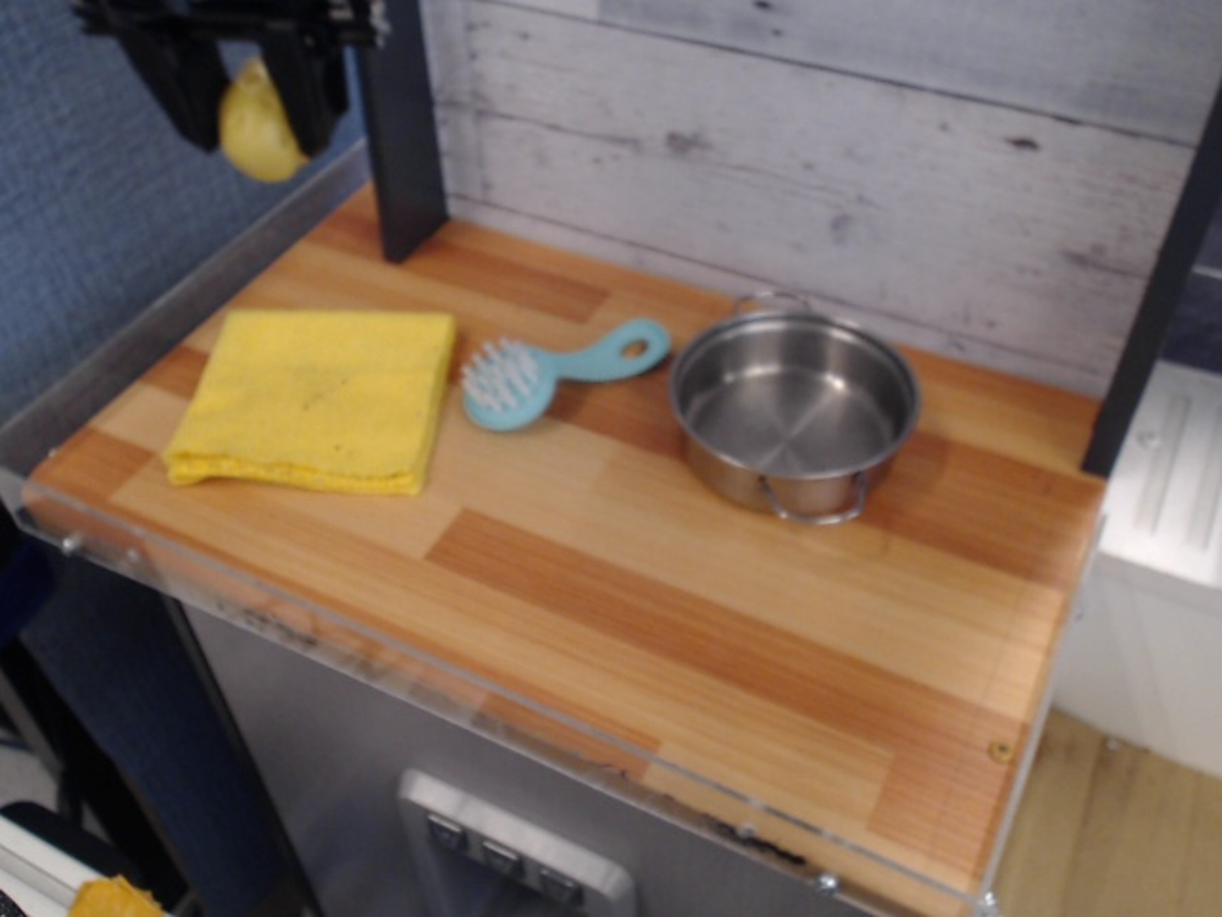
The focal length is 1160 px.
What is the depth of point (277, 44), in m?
0.349
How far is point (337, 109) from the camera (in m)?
0.388
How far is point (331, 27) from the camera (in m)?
0.352
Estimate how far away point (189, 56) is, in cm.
38.1
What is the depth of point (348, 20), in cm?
34.9
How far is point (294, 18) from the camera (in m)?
0.345
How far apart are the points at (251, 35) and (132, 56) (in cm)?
3.9
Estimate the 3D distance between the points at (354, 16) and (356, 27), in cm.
0.3
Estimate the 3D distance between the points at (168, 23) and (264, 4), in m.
0.033
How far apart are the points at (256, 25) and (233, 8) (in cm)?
0.9
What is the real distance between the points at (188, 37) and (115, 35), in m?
0.026
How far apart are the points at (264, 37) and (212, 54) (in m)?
0.040
